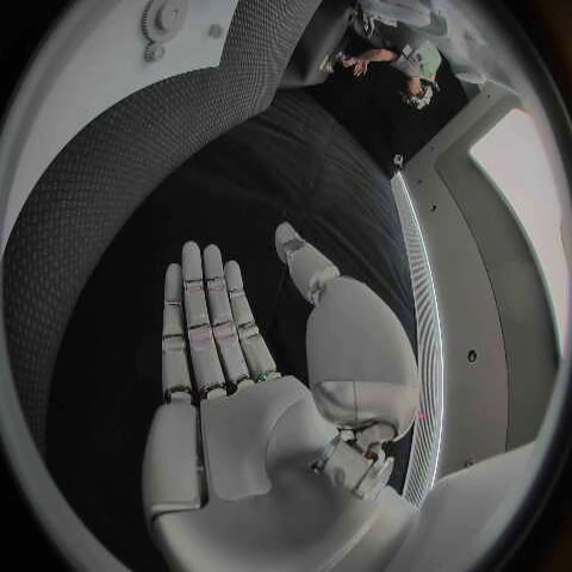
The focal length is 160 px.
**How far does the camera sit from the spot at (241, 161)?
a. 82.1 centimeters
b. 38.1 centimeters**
a

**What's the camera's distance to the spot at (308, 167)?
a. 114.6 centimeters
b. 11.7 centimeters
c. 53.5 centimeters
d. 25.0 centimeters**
a

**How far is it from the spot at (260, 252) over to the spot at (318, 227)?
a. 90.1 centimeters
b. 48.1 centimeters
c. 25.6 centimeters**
b

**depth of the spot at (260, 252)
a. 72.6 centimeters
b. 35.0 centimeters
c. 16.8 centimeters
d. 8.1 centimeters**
a

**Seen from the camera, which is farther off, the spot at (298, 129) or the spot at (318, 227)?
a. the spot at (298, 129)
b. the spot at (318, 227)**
a

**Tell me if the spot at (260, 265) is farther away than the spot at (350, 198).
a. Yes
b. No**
b

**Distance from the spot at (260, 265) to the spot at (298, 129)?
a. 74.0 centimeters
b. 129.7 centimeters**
b

